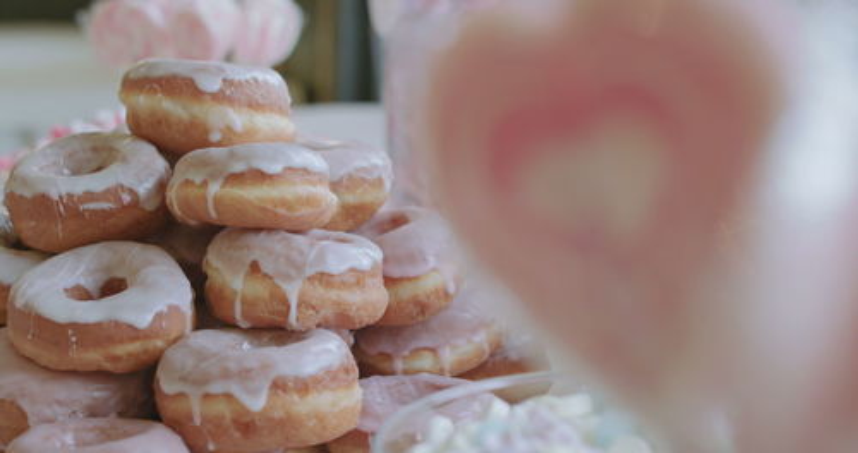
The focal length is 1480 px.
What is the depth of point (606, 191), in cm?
38.3
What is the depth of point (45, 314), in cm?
68.2
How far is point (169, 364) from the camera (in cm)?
67.7
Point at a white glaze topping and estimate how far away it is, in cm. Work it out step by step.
Location: (246, 362)
Opposite edges: (157, 376), (347, 349)
Span in pixels = √((347 - 157)² + (376 - 349)²) = 192 px
Actual span ≈ 8.8 cm
Depth = focal length × actual span / span in pixels = 1480 × 8.8 / 192 = 67.8 cm
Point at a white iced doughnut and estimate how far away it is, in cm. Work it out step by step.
Location: (102, 308)
Opposite edges: (9, 321), (193, 294)
Span in pixels = √((193 - 9)² + (321 - 294)²) = 186 px
Actual span ≈ 8.6 cm
Depth = focal length × actual span / span in pixels = 1480 × 8.6 / 186 = 68.4 cm
